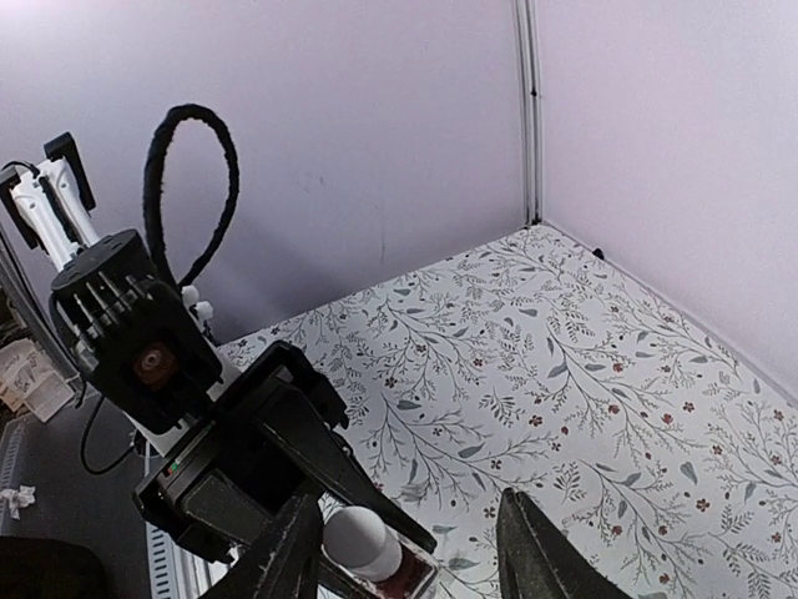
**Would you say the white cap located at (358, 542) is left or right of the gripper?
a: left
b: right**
a: left

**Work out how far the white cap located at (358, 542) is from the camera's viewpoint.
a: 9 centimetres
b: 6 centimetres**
a: 9 centimetres

